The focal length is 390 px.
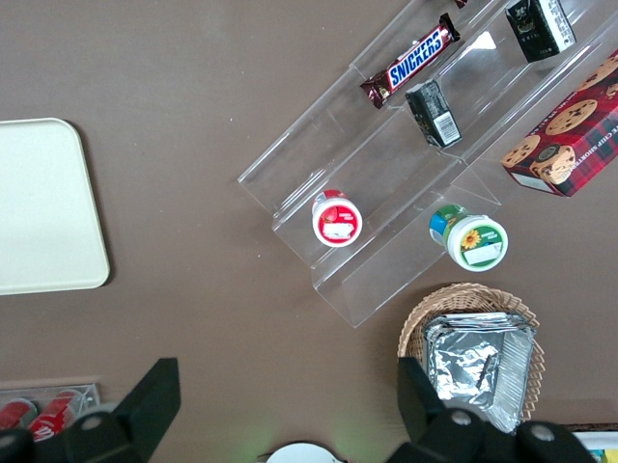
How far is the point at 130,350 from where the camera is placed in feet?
2.128

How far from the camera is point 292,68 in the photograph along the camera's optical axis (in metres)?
0.533

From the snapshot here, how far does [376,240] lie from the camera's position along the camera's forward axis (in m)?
0.595

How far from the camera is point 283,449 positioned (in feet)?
2.312

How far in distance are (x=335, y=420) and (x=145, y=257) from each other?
439 millimetres

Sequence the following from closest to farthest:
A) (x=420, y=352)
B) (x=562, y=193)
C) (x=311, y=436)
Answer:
1. (x=562, y=193)
2. (x=420, y=352)
3. (x=311, y=436)

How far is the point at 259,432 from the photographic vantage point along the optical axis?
0.700m

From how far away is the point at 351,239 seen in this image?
404 millimetres

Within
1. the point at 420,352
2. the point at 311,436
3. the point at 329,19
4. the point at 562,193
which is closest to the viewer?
the point at 562,193

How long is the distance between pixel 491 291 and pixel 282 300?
1.096ft

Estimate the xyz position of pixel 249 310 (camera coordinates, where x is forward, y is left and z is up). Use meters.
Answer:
(0.631, 0.108, -0.135)

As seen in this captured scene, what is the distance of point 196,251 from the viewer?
1.968ft

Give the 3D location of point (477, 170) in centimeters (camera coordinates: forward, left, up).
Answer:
(55.3, -23.4, 8.4)

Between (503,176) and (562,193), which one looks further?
(503,176)

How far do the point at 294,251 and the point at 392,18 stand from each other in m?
0.350

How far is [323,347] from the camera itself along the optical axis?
2.153 feet

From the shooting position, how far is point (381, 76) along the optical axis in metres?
0.460

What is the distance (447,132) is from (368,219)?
0.672 ft

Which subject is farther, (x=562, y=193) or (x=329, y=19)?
(x=329, y=19)

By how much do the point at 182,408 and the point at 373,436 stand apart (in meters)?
0.349

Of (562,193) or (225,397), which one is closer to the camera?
(562,193)

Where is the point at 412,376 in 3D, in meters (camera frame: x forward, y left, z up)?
(0.122, -0.031, -0.047)

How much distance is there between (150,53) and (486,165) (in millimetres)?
489
